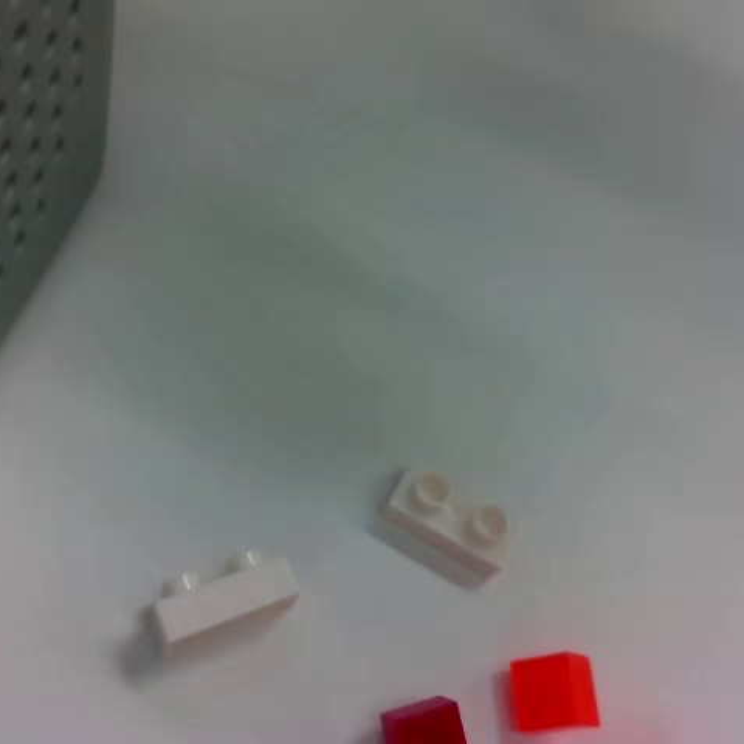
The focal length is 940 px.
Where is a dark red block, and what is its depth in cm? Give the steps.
Pixel: (425, 719)
Opposite edges: (380, 719), (461, 719)
Span in pixels = 461 − 380 = 81 px
Actual span ≈ 1.7 cm
Distance from the camera = focal length × actual span ÷ span in pixels = 940 × 1.7 ÷ 81 = 19.7 cm
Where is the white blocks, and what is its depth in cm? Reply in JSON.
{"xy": [225, 600], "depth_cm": 20.9}
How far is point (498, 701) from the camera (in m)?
0.222
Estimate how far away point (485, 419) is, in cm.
25.4
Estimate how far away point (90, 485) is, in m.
0.228
